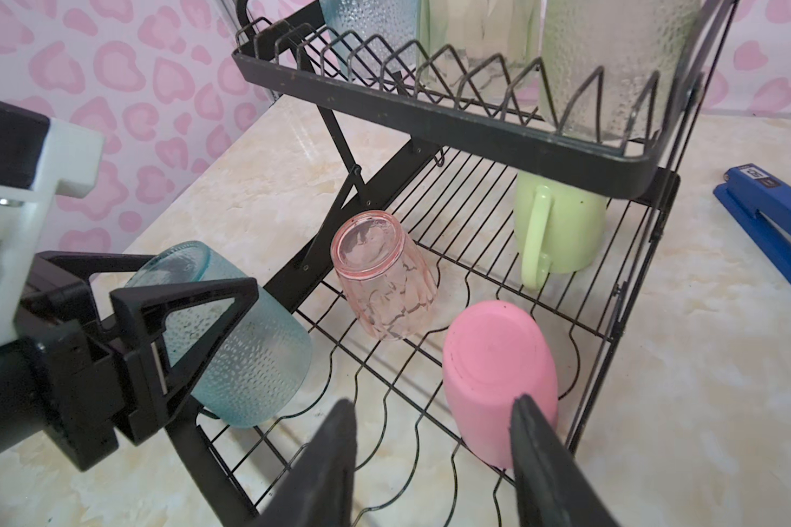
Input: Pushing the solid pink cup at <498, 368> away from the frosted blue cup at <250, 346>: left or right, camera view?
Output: right
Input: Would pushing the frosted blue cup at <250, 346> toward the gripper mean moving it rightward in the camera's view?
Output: yes
